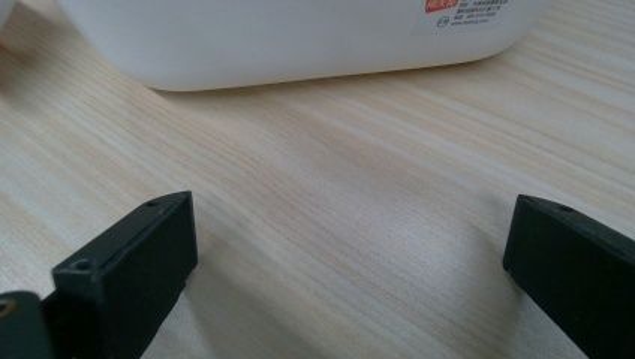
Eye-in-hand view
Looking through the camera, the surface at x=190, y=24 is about 11.2 cm away.
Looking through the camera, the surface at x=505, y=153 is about 13.7 cm away.
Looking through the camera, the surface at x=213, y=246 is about 12.4 cm away.
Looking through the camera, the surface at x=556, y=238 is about 7.4 cm away.
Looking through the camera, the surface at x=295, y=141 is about 14.3 cm away.
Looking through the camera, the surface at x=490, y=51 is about 14.3 cm away.
